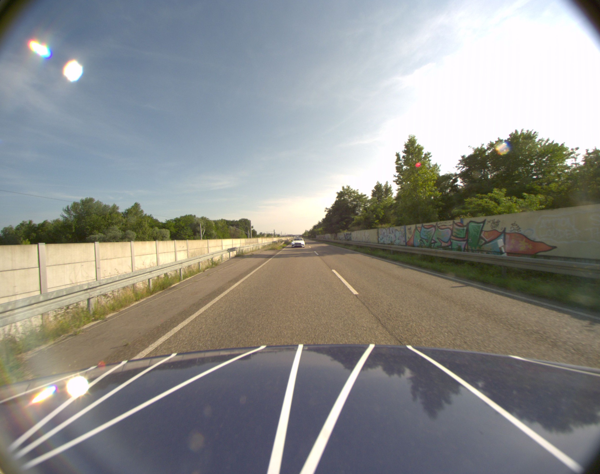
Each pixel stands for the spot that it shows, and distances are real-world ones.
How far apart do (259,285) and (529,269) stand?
25.9ft

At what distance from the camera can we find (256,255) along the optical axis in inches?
716

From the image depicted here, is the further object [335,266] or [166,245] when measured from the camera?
[166,245]

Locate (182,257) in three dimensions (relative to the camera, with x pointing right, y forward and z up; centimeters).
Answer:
(-1154, 2043, -180)

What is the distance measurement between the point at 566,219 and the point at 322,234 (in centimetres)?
7285

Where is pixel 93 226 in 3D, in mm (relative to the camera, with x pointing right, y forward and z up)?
(-56413, 57205, 3410)

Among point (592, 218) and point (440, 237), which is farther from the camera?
point (440, 237)

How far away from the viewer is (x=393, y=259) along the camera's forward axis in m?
12.5

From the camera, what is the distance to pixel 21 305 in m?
8.57

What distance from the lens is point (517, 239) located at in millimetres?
8190

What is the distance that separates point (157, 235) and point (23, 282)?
69500mm

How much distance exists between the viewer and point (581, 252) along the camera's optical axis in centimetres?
635

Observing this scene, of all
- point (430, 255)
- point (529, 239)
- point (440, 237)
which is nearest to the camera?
point (529, 239)

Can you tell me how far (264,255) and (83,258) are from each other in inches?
434

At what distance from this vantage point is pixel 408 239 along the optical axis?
54.5ft

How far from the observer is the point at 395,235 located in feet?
61.8

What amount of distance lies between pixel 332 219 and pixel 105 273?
4012 centimetres

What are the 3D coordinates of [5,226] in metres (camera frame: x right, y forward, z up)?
(-110.49, 78.69, 4.77)

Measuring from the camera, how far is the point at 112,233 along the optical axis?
55430mm

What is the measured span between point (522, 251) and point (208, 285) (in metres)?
11.9

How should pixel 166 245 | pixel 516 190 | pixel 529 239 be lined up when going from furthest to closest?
pixel 516 190
pixel 166 245
pixel 529 239

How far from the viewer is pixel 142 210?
235 ft

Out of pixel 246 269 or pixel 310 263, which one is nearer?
pixel 246 269
